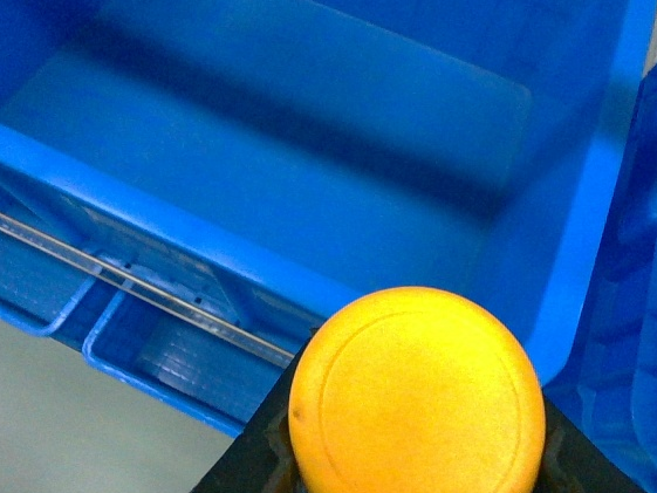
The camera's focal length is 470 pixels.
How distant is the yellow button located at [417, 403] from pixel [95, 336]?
465 mm.
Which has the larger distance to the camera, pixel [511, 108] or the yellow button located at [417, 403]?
Pixel [511, 108].
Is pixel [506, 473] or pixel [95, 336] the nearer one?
Pixel [506, 473].
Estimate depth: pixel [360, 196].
378 mm.
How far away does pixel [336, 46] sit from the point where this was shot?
431 mm.
